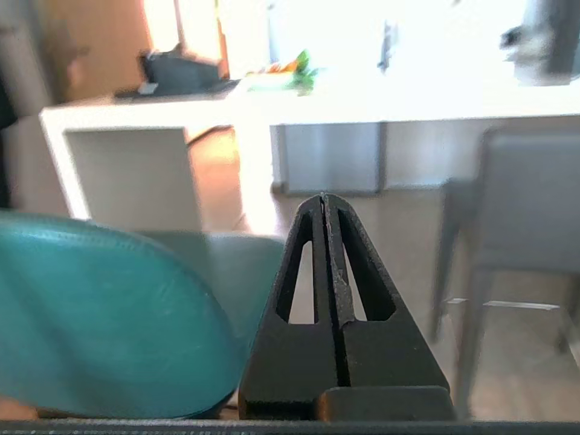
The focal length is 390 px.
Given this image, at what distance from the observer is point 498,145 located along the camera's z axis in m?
0.634

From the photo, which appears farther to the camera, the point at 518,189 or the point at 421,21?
the point at 421,21

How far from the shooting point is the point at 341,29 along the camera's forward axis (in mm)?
2148

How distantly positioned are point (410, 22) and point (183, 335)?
2823mm

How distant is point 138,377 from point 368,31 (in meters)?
2.176

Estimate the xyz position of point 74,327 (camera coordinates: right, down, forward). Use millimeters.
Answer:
(-199, 101, 358)

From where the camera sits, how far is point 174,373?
0.411 metres

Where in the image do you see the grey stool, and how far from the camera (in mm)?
[573, 206], 639 mm

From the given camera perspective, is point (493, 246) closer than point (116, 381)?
No

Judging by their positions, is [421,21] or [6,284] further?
[421,21]

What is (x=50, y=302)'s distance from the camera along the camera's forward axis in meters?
0.341

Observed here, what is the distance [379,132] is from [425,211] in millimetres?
545

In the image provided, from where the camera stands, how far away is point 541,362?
3.845 feet

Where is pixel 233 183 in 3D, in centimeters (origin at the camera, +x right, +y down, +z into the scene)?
(-41.7, -24.8, 287.8)

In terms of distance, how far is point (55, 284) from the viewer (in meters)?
0.328

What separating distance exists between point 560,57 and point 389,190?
1784 mm

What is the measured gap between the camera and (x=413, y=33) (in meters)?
2.660

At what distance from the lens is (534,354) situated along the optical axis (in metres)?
1.198

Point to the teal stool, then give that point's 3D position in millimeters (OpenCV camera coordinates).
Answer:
(54, 315), at (-213, 88, 351)
